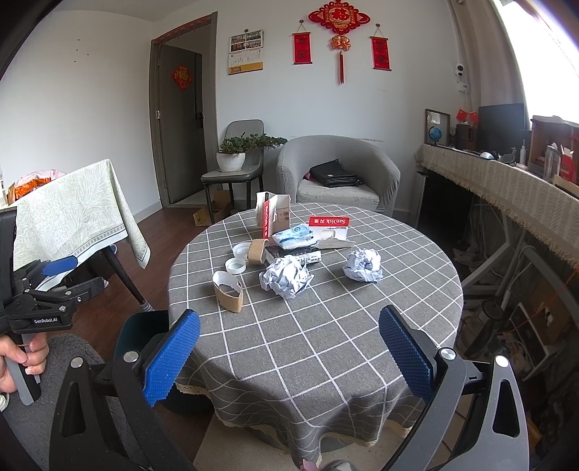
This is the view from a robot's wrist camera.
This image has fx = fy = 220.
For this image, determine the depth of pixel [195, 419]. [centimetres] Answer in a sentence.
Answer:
In this image, the depth of pixel [195, 419] is roughly 49.7 centimetres.
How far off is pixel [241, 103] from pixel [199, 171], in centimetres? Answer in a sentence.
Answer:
A string stretched from pixel [199, 171] to pixel [241, 103] would measure 145.1 centimetres.
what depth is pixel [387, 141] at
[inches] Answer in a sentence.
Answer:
The camera is separated from pixel [387, 141] by 59.8 inches.
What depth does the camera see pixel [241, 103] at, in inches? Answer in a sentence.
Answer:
Relative to the camera, pixel [241, 103] sits at a depth of 63.3 inches.
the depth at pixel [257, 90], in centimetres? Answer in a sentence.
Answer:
The camera sees pixel [257, 90] at a depth of 153.1 centimetres.
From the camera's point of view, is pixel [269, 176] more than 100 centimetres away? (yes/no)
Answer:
yes
